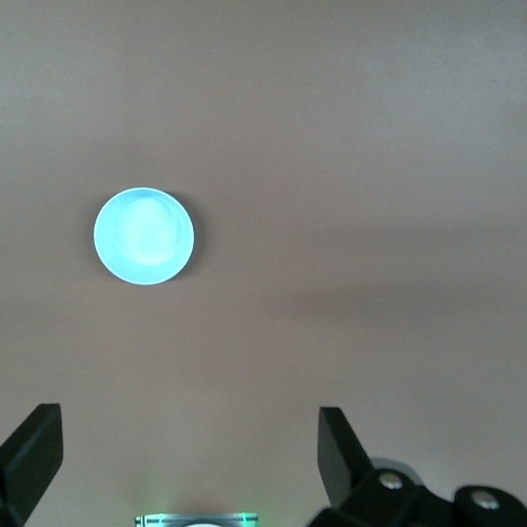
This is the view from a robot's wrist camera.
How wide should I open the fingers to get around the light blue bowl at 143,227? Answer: 12.3 centimetres.
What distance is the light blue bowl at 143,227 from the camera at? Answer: 56.6 centimetres.
